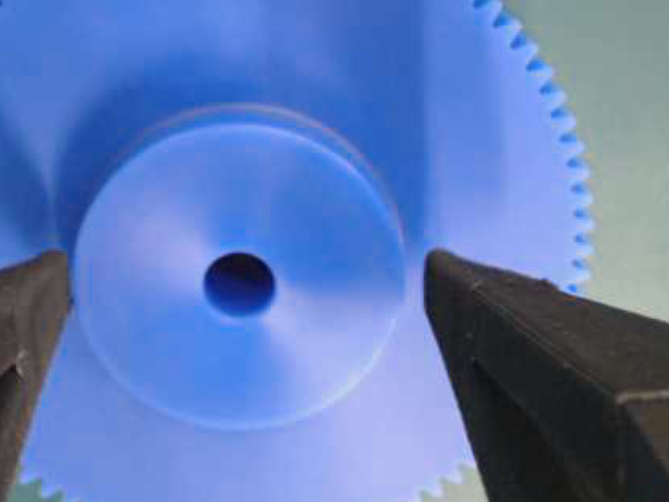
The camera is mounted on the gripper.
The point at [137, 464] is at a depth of 216 millimetres.
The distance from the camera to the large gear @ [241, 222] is 190 millimetres.
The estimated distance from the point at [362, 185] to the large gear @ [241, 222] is 24 millimetres.
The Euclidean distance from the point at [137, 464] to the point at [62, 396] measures 22 millimetres.
